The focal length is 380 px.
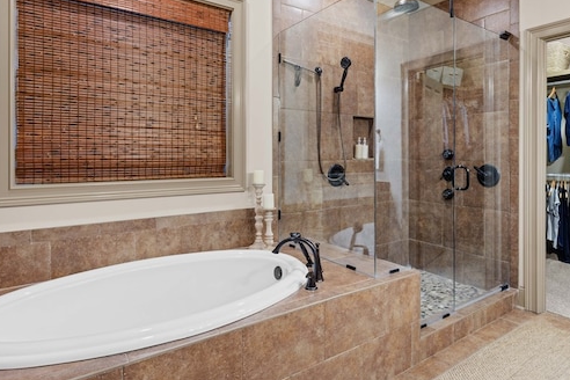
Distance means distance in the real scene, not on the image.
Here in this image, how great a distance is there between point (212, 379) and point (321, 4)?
8.61 ft

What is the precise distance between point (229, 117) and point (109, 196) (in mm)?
867

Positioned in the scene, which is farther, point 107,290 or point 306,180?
point 306,180

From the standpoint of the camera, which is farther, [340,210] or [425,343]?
[340,210]

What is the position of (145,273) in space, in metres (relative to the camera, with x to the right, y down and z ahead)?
(-0.72, 0.44, 2.12)

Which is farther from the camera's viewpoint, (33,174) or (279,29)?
(279,29)

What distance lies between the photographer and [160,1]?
2278mm

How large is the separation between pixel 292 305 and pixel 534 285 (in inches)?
80.4

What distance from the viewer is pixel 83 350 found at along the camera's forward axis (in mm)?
1263

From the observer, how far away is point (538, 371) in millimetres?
1964

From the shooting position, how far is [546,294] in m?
2.89

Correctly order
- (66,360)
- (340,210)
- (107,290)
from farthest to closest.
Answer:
(340,210), (107,290), (66,360)

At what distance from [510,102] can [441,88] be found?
55 centimetres

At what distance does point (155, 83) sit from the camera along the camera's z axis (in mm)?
2315

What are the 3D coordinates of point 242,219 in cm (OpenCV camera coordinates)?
(-28, 19, 263)

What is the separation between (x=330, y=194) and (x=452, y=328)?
112cm

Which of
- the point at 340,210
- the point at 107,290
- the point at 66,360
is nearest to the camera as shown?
the point at 66,360

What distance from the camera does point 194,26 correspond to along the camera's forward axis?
2.41 meters

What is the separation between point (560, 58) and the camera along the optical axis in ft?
11.8

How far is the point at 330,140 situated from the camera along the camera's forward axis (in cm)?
265

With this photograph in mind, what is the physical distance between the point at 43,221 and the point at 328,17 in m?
2.07

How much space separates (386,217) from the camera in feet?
7.95

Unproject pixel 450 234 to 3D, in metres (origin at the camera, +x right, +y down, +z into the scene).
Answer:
(1.23, 0.33, 2.78)
